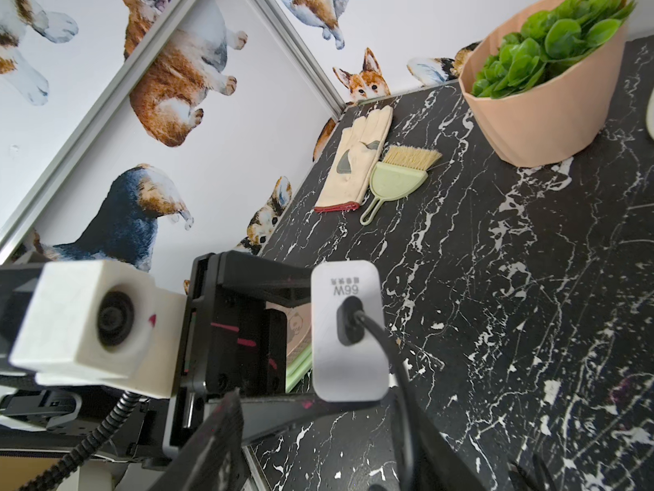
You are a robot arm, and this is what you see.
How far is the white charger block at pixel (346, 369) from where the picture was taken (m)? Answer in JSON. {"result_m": 0.098}
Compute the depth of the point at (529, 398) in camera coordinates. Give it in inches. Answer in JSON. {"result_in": 10.1}
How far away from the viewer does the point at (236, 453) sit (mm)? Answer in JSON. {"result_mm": 70}
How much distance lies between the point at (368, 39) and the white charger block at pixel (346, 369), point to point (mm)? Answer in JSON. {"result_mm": 680}
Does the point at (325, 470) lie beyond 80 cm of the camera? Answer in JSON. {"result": false}
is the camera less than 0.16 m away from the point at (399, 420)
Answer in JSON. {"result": true}
